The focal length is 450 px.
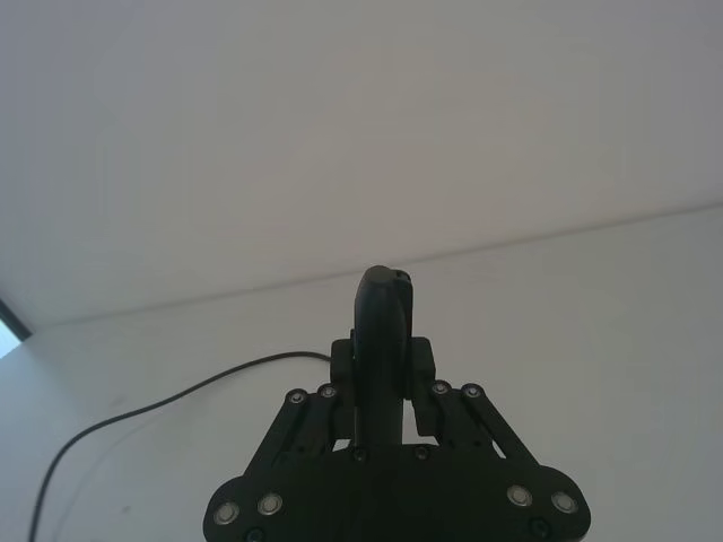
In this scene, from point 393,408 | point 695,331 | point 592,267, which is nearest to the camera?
point 393,408

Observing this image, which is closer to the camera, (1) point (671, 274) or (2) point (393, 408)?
(2) point (393, 408)

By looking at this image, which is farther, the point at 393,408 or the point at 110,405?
the point at 110,405

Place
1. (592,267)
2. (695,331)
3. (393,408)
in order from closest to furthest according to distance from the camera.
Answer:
(393,408) < (695,331) < (592,267)

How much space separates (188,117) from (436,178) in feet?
0.959

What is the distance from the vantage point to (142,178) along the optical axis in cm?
55.6

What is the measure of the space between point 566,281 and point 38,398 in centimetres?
60.9

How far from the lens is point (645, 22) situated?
0.404 m

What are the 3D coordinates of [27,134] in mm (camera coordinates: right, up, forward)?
(-420, 170, 549)

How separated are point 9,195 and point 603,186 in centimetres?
76.7

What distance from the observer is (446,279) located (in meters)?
0.493

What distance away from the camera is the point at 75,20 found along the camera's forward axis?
47.4 cm

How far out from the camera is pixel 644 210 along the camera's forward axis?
0.504m

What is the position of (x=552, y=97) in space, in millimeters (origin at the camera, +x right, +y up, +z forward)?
(193, 177, 449)

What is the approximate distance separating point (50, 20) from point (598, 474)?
25.88 inches

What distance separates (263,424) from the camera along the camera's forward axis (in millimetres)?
367

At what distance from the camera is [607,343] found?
0.343 m

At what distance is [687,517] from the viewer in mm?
228

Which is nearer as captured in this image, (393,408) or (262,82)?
(393,408)

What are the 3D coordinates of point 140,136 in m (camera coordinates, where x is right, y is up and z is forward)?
(-0.264, 0.160, 0.522)

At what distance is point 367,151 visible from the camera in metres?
0.504

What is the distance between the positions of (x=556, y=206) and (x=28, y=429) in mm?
639

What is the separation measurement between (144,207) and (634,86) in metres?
0.583
